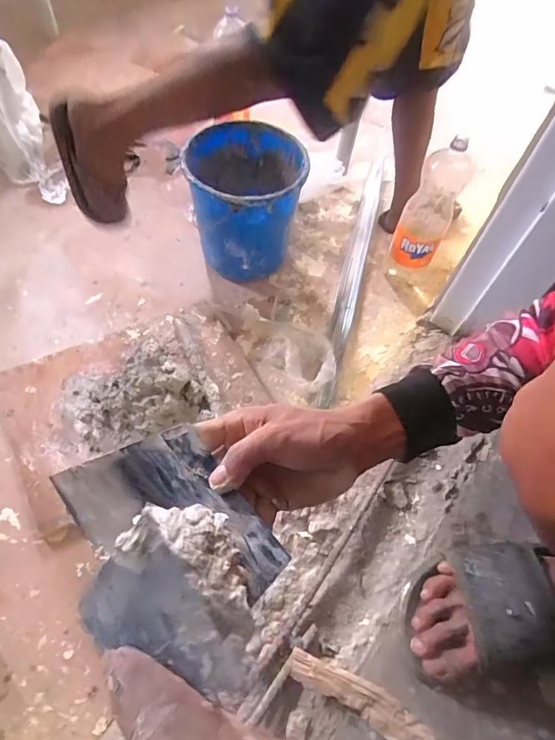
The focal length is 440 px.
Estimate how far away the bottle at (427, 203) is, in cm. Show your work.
Endpoints: (463, 137), (403, 268)
Real span ≈ 31.3 cm
Span in pixels = sqrt((463 - 403)^2 + (268 - 137)^2) = 144 px
Depth = focal length * real span / span in pixels = 440 * 31.3 / 144 = 95.6 cm
